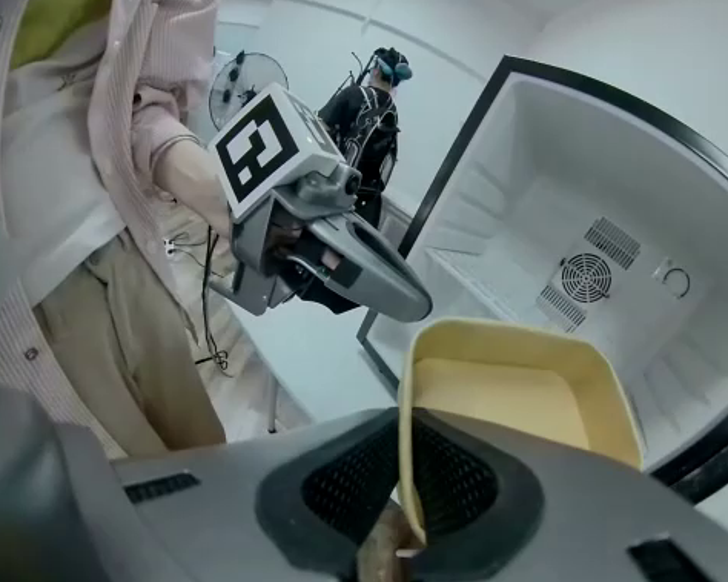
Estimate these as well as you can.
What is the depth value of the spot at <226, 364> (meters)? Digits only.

1.096

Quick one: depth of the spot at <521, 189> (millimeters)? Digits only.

319

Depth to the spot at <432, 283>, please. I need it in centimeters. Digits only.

31.8

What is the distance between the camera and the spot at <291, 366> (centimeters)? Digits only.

35.1

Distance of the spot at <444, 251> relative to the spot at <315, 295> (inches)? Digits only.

8.0

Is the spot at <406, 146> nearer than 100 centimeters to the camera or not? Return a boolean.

False

